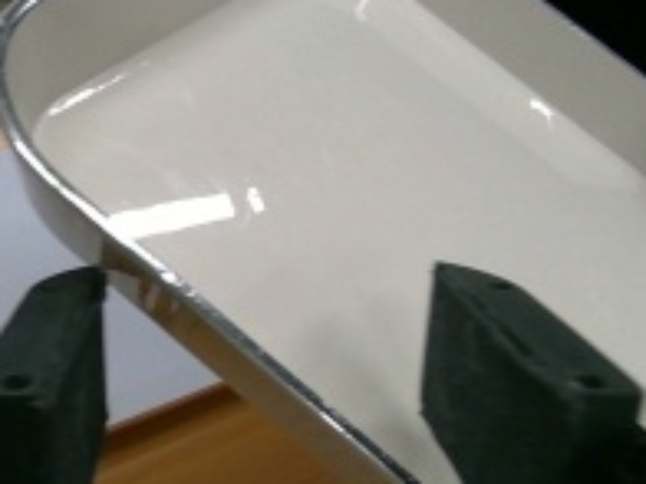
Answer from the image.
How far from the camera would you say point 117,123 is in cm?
About 17 cm.
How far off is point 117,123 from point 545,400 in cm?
The distance is about 12 cm.
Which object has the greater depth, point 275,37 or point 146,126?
Point 275,37 sits farther back.
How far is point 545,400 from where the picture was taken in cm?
About 8 cm.
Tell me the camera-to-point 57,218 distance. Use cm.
The depth is 10 cm.
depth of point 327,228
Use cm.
Around 18 cm.
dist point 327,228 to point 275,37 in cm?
Estimated: 7 cm.
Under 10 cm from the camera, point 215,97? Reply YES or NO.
NO
